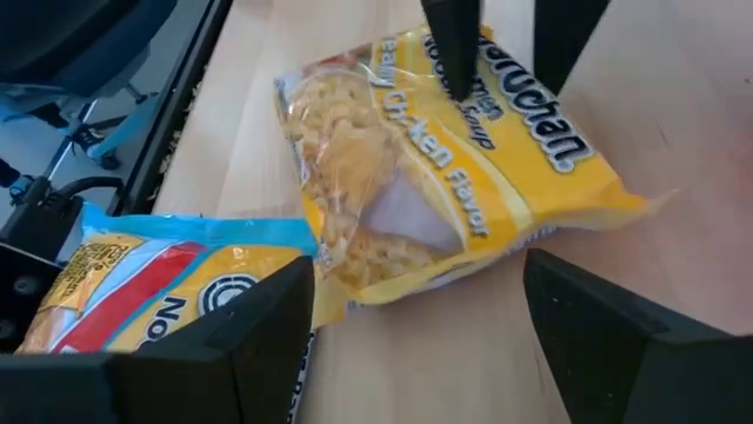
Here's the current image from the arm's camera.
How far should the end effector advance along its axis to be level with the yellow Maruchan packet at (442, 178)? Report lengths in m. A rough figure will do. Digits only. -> 0.02
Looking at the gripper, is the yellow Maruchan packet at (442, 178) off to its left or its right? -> right
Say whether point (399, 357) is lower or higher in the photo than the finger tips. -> lower
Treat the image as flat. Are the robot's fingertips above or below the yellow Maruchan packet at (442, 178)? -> below
